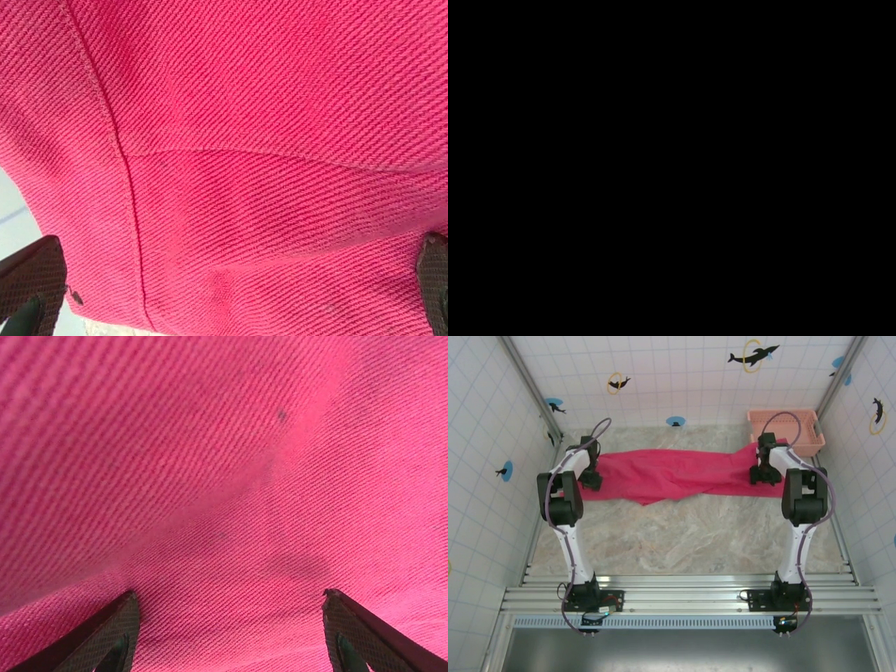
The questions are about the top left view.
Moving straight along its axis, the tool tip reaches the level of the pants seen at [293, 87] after 1.1 cm.
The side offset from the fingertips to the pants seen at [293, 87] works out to 1.2 cm right.
